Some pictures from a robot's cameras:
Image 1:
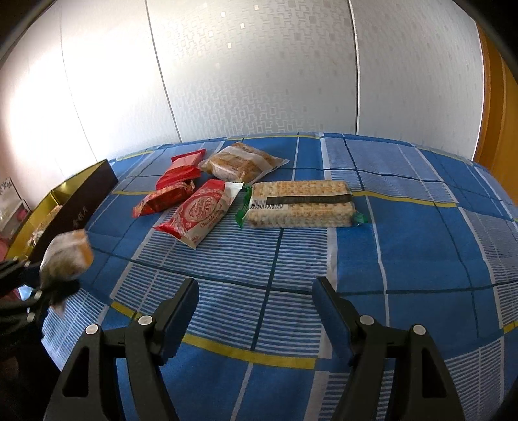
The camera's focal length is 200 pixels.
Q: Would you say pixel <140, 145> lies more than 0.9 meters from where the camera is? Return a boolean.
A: false
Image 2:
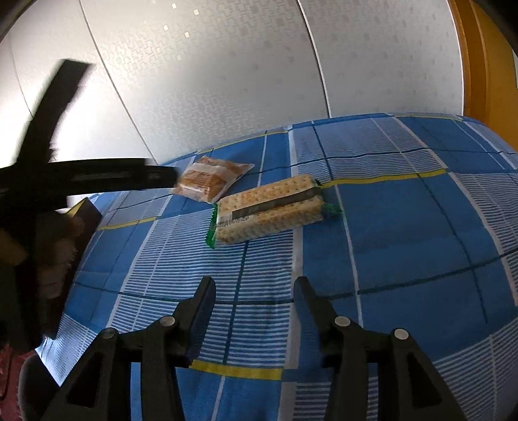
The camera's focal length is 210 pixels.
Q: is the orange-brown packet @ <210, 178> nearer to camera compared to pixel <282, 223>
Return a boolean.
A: false
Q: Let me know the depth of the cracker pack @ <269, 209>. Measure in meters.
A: 0.162
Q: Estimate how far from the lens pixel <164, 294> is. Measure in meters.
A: 0.149
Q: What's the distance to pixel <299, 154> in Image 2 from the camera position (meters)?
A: 0.244
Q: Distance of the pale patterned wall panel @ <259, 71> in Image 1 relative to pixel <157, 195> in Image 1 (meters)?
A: 0.287
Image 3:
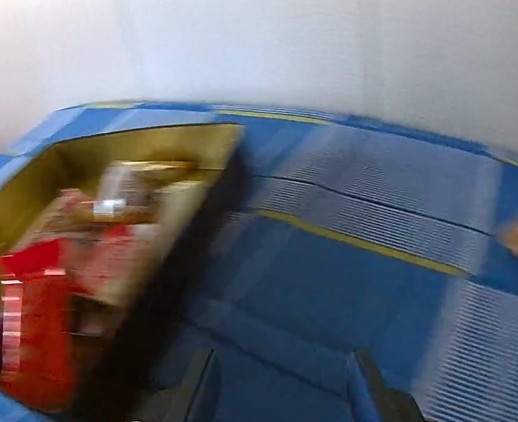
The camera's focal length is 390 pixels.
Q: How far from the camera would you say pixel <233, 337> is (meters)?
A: 0.217
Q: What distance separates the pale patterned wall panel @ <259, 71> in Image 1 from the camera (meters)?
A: 0.284
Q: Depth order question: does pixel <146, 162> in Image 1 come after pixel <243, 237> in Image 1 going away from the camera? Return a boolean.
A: true
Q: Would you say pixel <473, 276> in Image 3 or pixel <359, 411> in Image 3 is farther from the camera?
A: pixel <473, 276> in Image 3
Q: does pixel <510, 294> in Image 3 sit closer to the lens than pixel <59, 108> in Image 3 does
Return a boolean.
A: true
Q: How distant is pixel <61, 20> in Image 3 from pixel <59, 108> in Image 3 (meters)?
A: 0.252
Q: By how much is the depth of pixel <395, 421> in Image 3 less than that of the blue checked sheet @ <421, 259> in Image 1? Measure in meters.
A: 0.042
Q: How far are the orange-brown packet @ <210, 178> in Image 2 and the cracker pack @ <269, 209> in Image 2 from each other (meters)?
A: 0.098
